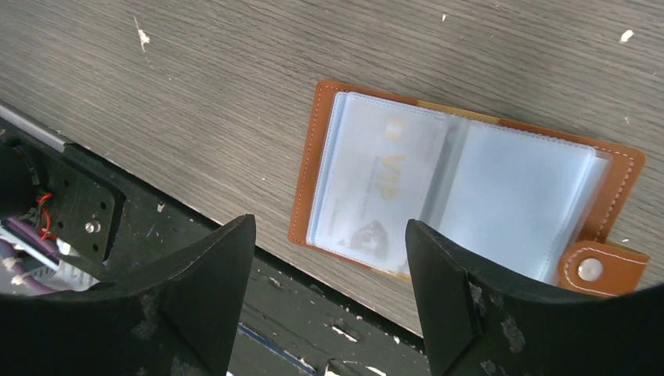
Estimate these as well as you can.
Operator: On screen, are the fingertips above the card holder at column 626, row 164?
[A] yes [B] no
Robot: B
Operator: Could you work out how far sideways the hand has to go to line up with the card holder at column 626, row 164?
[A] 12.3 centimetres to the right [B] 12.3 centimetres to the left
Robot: A
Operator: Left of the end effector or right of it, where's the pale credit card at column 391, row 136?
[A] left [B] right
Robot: B
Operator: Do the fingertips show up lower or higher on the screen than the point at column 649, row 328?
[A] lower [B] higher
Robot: B
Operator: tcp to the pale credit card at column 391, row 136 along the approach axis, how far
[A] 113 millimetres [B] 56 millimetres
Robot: B
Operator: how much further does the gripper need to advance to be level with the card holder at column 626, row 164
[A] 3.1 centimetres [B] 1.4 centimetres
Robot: B
